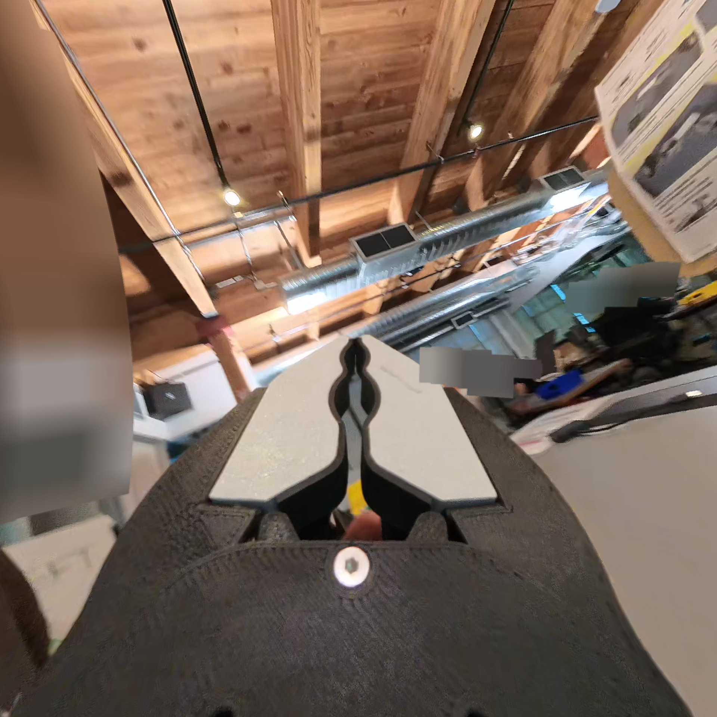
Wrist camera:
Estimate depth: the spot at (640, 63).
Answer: Approximately 19 in.
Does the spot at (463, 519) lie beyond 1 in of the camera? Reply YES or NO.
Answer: YES.
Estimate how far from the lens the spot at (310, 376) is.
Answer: Approximately 4 in.
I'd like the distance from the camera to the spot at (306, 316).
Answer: Approximately 185 in.
